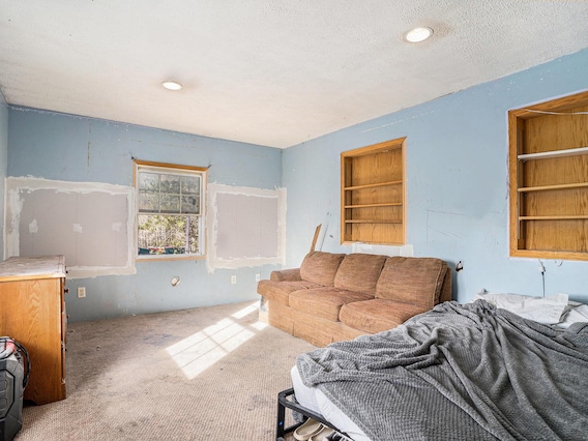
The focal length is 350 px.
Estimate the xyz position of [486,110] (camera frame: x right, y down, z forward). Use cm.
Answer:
(173, -99, 314)

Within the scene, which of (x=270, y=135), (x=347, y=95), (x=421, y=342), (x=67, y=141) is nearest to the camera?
(x=421, y=342)

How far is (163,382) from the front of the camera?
2670mm

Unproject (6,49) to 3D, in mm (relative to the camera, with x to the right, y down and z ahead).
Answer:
(-2137, -1275, 2623)

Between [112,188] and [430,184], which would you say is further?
[112,188]

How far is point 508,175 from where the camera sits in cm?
294

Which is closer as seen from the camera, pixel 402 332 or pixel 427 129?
pixel 402 332

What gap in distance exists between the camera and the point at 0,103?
3.46 meters

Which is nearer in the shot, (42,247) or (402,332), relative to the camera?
(402,332)

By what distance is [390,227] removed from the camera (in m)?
4.20

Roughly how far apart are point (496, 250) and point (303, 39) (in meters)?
2.36

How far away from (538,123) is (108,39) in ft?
11.2

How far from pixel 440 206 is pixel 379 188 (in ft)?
3.14

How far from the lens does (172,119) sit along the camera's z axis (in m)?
4.36

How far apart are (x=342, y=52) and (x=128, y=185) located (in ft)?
10.7

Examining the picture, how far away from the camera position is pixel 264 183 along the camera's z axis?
5.67 m

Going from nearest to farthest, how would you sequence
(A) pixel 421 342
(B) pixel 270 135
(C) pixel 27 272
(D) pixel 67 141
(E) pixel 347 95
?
(A) pixel 421 342
(C) pixel 27 272
(E) pixel 347 95
(D) pixel 67 141
(B) pixel 270 135

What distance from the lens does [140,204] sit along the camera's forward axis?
15.5ft

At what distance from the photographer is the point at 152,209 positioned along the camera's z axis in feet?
15.8

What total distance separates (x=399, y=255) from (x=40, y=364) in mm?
3317

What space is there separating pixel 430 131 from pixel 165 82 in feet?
8.68

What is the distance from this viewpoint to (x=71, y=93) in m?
3.53

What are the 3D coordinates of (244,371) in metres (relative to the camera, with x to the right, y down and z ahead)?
(-0.40, 1.24, 2.89)
